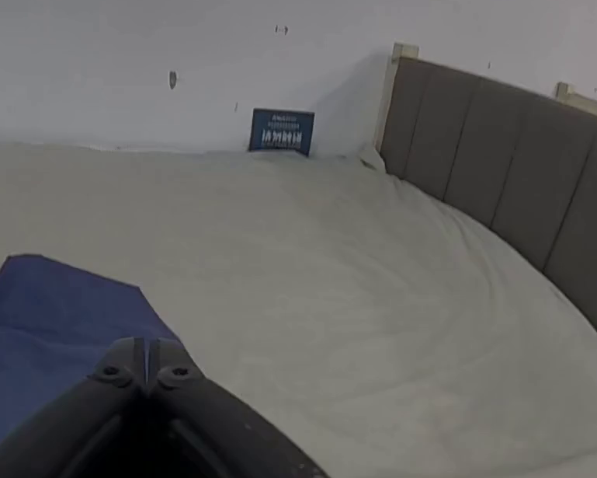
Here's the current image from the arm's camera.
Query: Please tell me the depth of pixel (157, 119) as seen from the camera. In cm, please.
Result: Approx. 105.0 cm
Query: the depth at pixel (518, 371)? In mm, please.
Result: Approx. 523 mm
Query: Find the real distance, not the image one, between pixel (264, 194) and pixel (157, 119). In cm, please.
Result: Approx. 39.5 cm
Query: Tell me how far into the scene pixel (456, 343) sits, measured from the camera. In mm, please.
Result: Approx. 560 mm
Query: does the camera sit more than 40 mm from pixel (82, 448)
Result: Yes
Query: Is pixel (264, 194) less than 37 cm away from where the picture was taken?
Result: No
